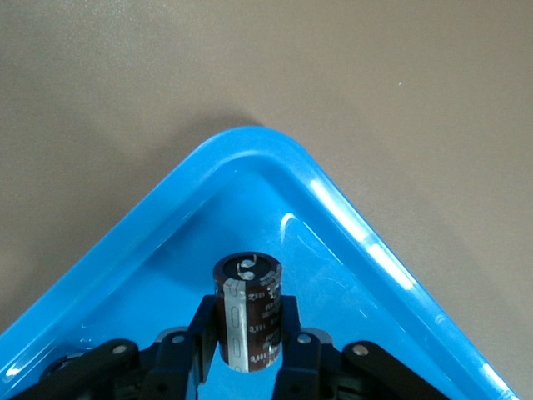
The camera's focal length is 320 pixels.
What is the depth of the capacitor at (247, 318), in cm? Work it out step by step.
True span: about 5.0 cm
Edge pixels: (247, 252), (247, 372)
Span in the image = 372 - 252 = 120 px
Depth = focal length * true span / span in the image = 320 * 5.0 / 120 = 13.3 cm
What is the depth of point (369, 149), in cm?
18.9
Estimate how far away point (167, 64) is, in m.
0.17
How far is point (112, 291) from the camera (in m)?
0.18
